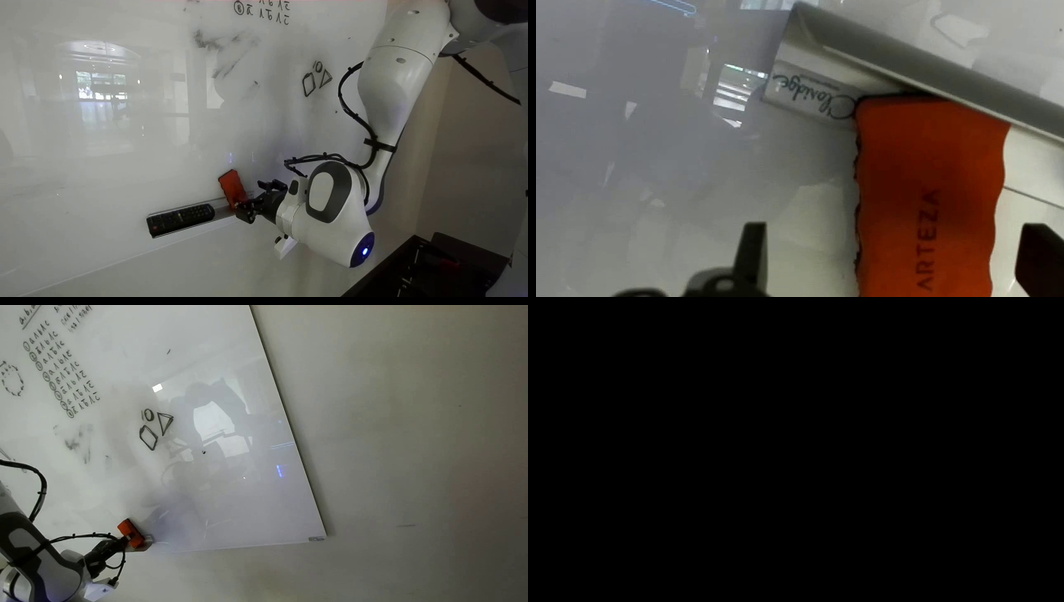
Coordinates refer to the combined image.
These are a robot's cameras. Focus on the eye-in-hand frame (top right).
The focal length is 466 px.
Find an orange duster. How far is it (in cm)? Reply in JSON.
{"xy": [930, 211], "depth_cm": 18.0}
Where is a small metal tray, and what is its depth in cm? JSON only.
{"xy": [901, 61], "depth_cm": 13.6}
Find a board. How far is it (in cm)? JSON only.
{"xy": [678, 178], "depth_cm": 20.5}
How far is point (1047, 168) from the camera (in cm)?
20.3
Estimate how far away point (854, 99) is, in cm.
18.7
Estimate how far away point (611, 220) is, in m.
0.212
